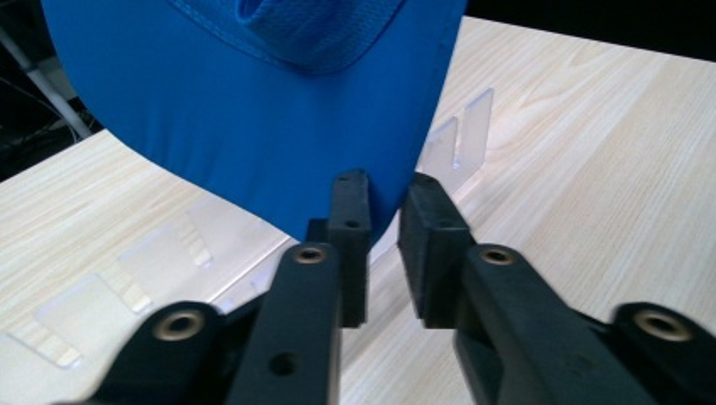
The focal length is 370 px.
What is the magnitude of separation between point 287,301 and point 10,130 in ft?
6.164

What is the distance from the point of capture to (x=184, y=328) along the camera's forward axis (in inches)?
2.40

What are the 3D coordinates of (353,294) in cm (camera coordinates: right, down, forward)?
(-0.1, 2.1, 8.2)

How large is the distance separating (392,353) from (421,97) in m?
0.145

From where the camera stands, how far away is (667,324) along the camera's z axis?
0.060 meters

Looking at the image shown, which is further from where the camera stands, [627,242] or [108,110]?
[627,242]

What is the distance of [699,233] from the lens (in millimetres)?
214

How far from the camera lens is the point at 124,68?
148 mm

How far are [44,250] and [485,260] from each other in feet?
1.126

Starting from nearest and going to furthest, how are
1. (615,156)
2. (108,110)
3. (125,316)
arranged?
(108,110) < (125,316) < (615,156)

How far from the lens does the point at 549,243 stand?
0.223 metres

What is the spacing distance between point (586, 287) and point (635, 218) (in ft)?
0.212

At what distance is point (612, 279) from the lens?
203mm

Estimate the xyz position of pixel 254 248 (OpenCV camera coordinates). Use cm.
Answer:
(-6.8, 3.0, 24.1)

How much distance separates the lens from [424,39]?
91mm

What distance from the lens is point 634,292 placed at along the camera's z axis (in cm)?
19.6

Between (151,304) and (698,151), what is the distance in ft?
1.214

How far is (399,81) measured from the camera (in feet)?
0.321

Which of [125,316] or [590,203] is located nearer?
[125,316]

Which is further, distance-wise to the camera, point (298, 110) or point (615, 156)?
point (615, 156)

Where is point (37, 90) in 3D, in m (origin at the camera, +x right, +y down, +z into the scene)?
(-1.138, -0.400, 1.292)

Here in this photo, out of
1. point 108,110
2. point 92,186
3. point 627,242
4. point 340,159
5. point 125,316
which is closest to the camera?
point 340,159

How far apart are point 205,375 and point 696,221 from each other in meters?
0.281
